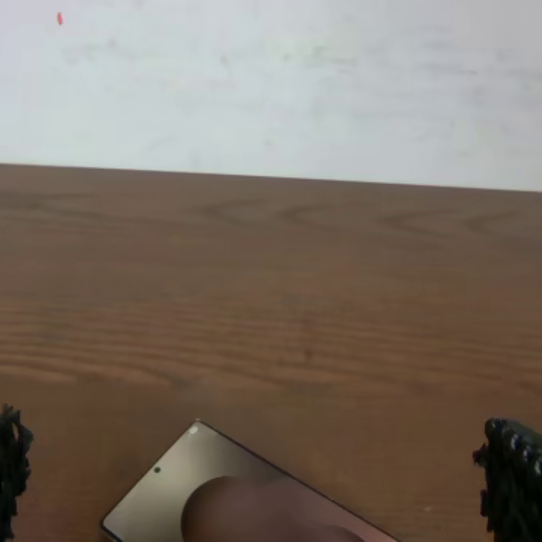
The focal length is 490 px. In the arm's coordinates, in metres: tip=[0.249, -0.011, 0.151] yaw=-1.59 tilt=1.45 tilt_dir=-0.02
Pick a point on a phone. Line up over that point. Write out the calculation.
Phone: pixel (211, 496)
Spot straight below the gripper: below the image
Offset right in the image ≈ -0.016 m
Offset up in the image ≈ 0.086 m
Image right, in the arm's axes = (cos(yaw), sin(yaw)) = (cos(-1.59), sin(-1.59)) = (-0.019, -1.000)
Image up, in the arm's axes = (-sin(yaw), cos(yaw)) = (1.000, -0.019)
Move = offset right · image right + offset up · image up = -0.016 · (-0.019, -1.000) + 0.086 · (1.000, -0.019) = (0.086, 0.014) m
Target = tip + move = (0.249, -0.011) + (0.086, 0.014) = (0.335, 0.003) m
Length of the move = √(0.086² + 0.014²) = 0.087 m
Lined up to begin with (within 0.02 m)? 0.087 ≥ 0.02, so no
